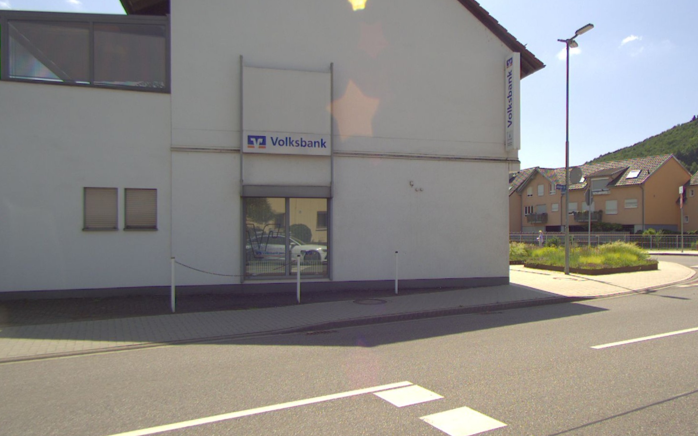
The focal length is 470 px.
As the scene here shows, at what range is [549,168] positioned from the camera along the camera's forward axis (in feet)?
207

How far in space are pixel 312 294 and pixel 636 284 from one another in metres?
8.92

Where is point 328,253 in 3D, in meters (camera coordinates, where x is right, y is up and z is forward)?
(-0.50, -0.85, 11.62)

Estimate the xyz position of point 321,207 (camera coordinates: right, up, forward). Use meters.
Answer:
(-0.74, 0.28, 12.39)

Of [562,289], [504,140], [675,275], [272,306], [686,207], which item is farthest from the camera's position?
[686,207]

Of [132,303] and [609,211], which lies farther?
[609,211]

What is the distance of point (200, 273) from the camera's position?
11124 mm

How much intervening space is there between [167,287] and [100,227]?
9.54 feet

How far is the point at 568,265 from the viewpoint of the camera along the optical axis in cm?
1681

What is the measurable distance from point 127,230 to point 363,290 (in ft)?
18.3

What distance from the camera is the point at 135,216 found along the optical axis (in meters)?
10.9

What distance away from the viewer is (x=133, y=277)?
427 inches

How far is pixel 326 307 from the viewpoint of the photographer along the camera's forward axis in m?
8.83

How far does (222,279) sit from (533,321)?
7.04 m

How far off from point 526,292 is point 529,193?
5943 cm

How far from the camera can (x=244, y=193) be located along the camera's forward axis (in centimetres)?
1137

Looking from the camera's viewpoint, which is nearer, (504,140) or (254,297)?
(254,297)

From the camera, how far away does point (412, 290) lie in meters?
11.3

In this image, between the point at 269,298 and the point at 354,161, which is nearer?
the point at 269,298

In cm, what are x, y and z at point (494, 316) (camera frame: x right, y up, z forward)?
(265, -173, 830)

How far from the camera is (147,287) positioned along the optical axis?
10904 millimetres

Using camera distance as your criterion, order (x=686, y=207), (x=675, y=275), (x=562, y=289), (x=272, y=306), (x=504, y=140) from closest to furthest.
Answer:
(x=272, y=306) → (x=562, y=289) → (x=504, y=140) → (x=675, y=275) → (x=686, y=207)

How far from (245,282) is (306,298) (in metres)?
1.82
